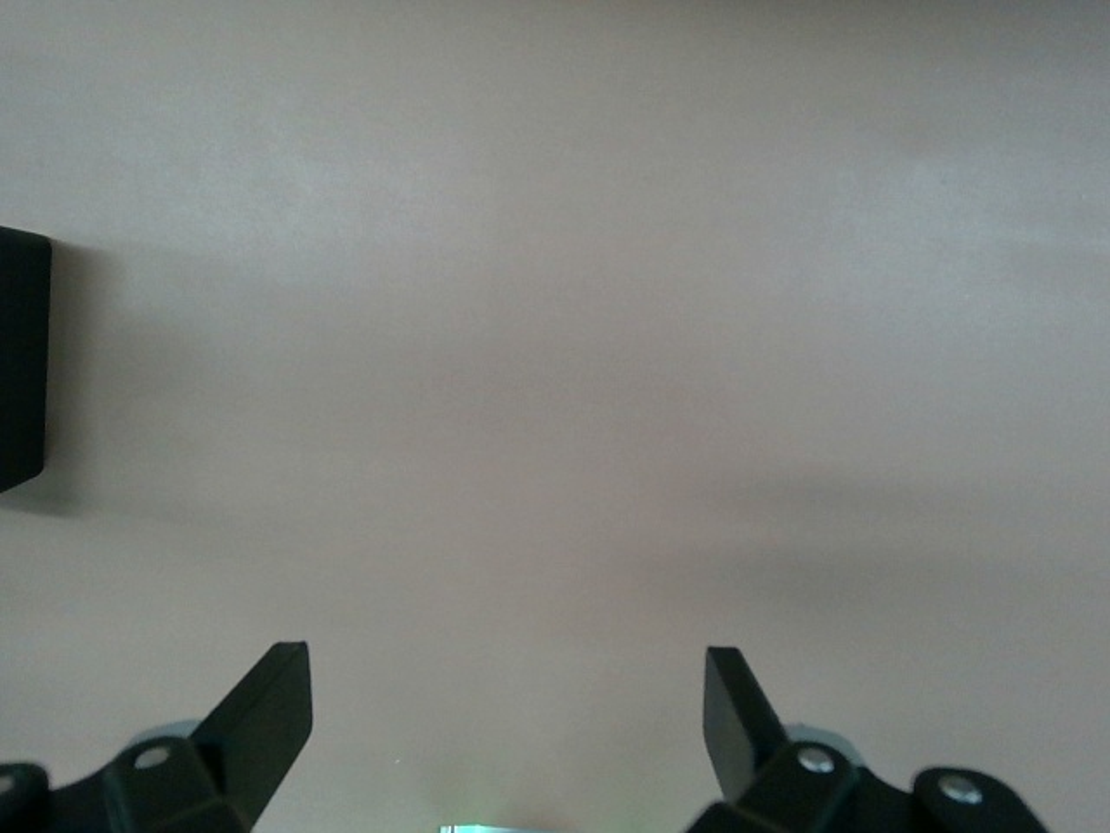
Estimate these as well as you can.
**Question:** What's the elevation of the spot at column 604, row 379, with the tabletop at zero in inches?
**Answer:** 0.0

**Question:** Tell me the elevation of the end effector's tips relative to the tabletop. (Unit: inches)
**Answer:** 17.7

